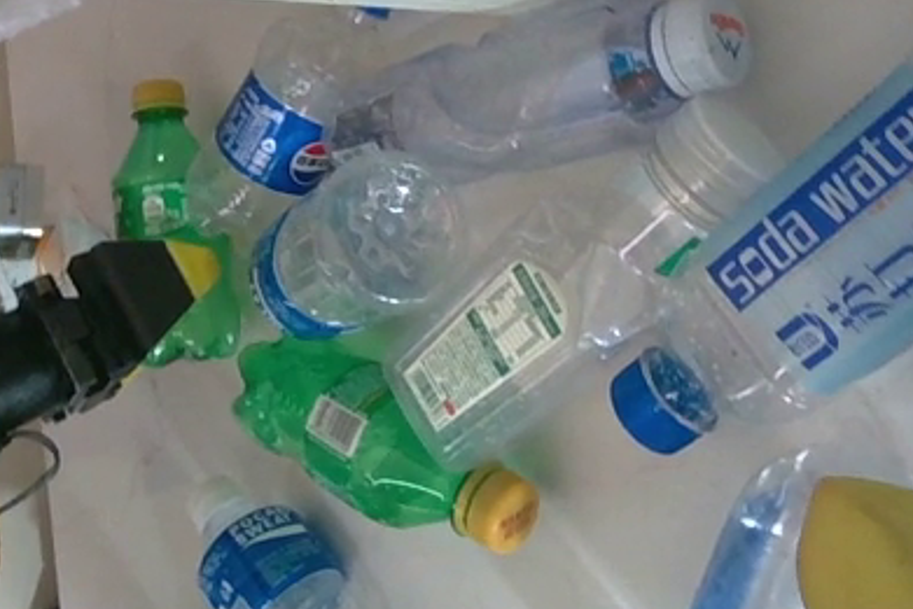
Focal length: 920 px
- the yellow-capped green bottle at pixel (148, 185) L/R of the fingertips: left
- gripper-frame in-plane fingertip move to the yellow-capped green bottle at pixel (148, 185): left: 13.1cm; down: 14.4cm
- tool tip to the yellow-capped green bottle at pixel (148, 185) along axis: 36.6cm
